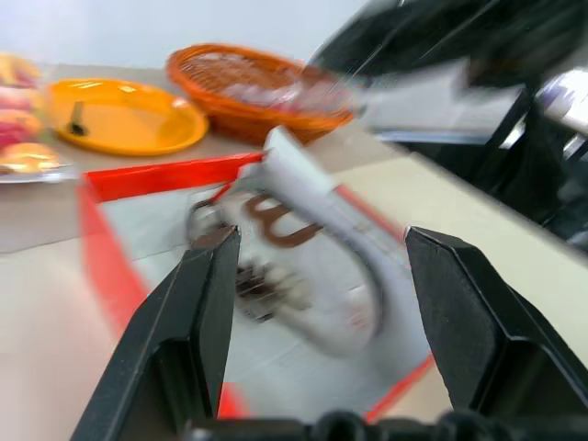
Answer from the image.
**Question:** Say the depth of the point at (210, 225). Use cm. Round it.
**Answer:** 26

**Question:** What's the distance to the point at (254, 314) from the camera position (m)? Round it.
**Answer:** 0.22

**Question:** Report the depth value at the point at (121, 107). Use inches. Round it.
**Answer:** 18

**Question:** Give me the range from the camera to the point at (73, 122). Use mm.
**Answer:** 376

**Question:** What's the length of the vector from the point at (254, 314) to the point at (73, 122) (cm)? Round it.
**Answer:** 30

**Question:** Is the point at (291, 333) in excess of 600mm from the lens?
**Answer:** no

